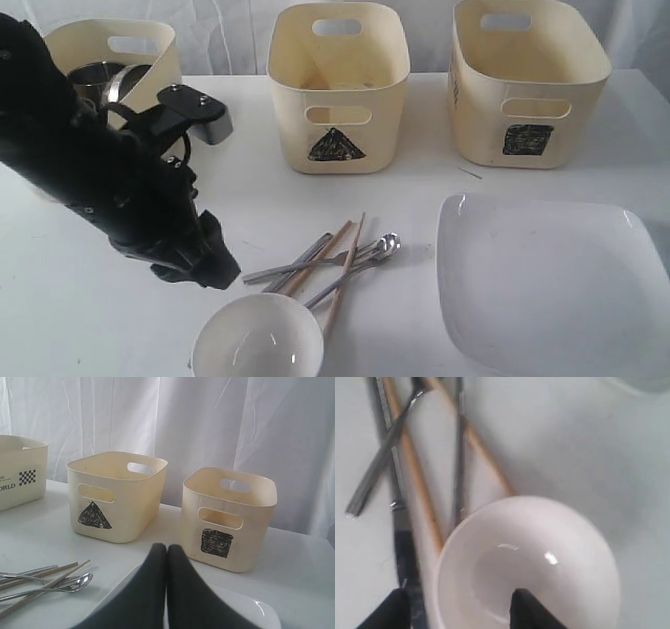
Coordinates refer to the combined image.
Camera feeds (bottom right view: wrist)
end effector tip to the white bowl @ <532, 580> distance - 122 millimetres
distance camera to the steel knife @ <407, 566> - 224 millimetres
end effector lateral offset to the steel knife @ <407, 566> - 35 millimetres to the left
